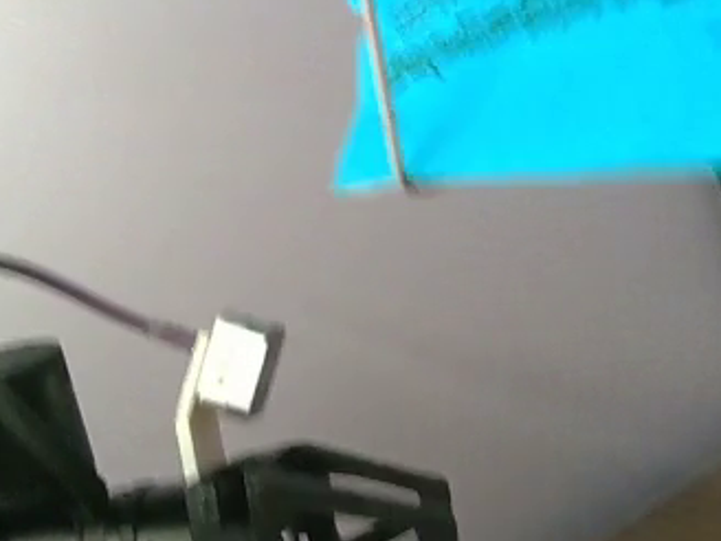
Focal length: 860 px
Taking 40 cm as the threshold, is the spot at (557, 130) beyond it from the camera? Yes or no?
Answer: No.
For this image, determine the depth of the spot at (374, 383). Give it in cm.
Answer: 77.8 cm.
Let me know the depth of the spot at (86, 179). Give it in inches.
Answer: 26.7 in.
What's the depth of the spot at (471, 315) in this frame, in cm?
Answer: 80.2 cm.
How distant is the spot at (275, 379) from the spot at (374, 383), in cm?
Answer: 9.2 cm.
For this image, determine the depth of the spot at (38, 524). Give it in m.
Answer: 0.354 m.
